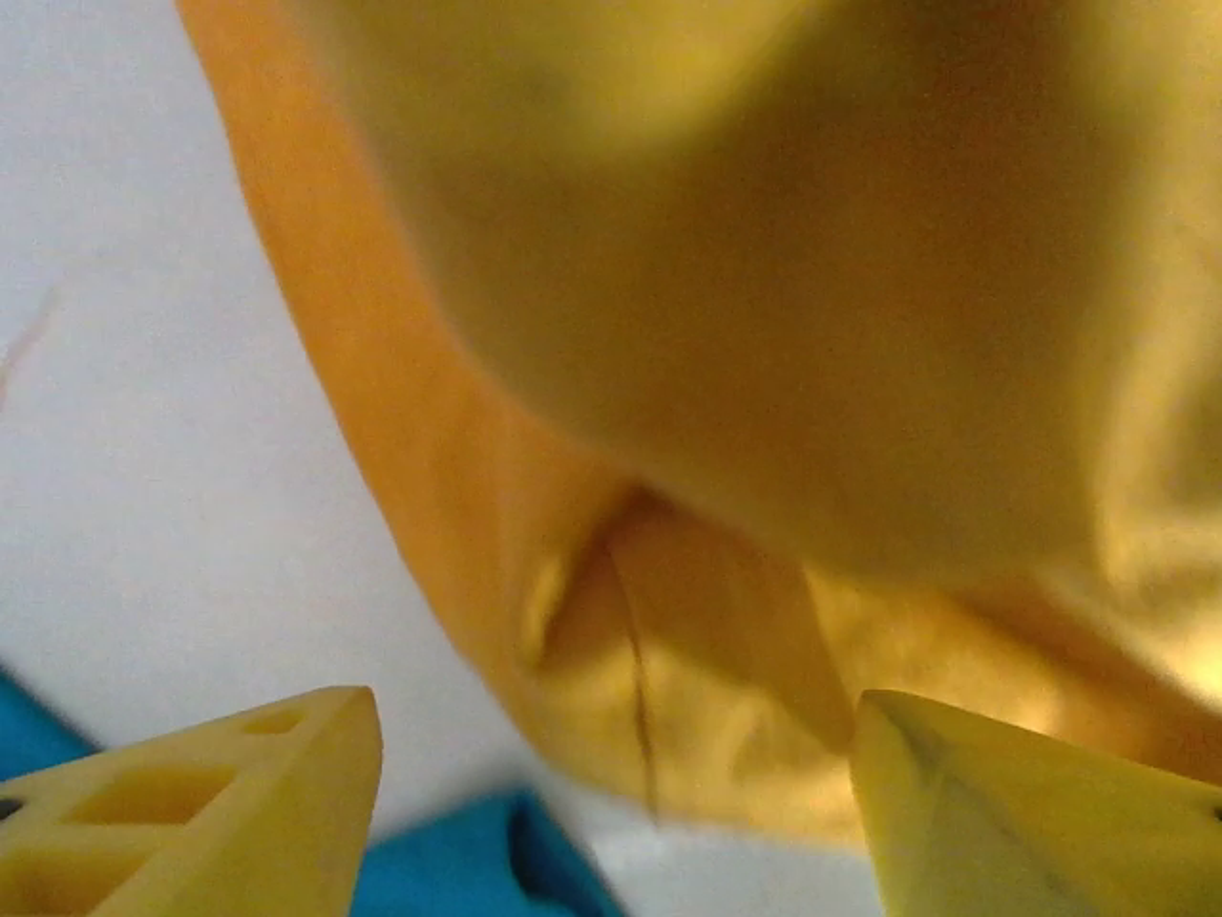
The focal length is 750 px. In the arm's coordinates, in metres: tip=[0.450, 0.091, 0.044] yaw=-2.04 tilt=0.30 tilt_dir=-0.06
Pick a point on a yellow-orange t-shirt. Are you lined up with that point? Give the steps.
Yellow-orange t-shirt: pixel (764, 383)
Spot straight below the gripper: (633, 659)
Offset right in the picture ≈ 0.018 m
Offset up in the picture ≈ 0.042 m
Picture right, in the arm's axes = (cos(yaw), sin(yaw)) = (cos(-2.04), sin(-2.04)) = (-0.452, -0.892)
Picture up, in the arm's axes = (-sin(yaw), cos(yaw)) = (0.892, -0.452)
Move = offset right · picture right + offset up · picture up = 0.018 · (-0.452, -0.892) + 0.042 · (0.892, -0.452) = (0.029, -0.035) m
Target = tip + move = (0.450, 0.091) + (0.029, -0.035) = (0.479, 0.056) m
Length of the move = √(0.029² + (-0.035)²) = 0.045 m
Lined up (within 0.02 m)? 0.045 ≥ 0.02, so no
